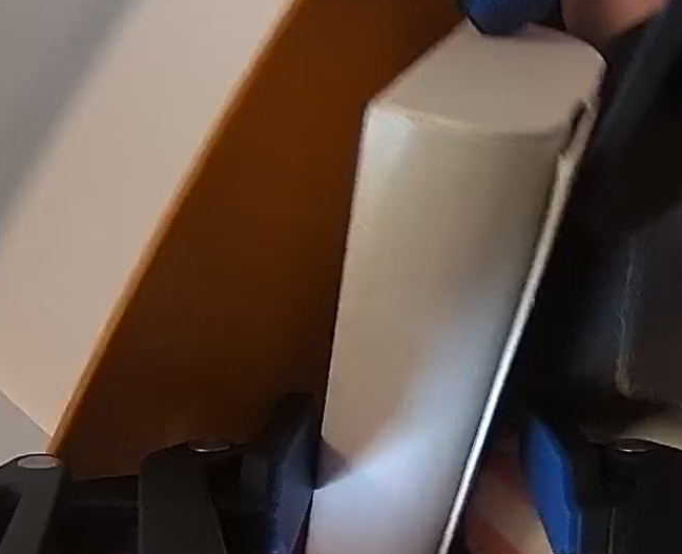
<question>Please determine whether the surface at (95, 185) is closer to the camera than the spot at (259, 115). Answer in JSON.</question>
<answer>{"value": false}</answer>
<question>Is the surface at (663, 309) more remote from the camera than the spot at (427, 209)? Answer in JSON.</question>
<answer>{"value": true}</answer>
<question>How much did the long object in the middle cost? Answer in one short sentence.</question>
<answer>I can't tell its price from the photo.</answer>
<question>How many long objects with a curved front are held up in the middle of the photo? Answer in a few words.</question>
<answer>Just one</answer>
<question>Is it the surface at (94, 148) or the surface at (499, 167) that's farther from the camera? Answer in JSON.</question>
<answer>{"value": "surface at (94, 148)"}</answer>
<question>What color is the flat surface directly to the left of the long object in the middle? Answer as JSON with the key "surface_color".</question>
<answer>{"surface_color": "orange-brown"}</answer>
